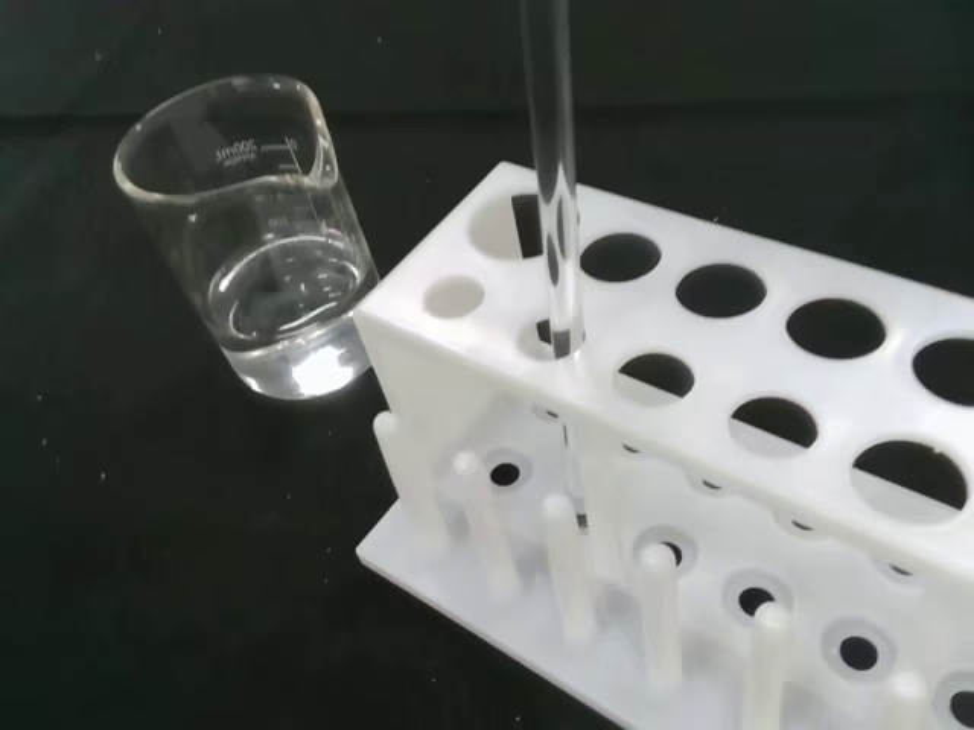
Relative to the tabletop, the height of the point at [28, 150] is 0.00 m.
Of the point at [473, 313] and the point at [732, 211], the point at [732, 211] is lower.
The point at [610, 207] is 0.09 m above the tabletop.
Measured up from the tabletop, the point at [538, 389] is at 0.09 m.
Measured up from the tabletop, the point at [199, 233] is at 0.08 m.
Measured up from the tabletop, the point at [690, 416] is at 0.09 m.
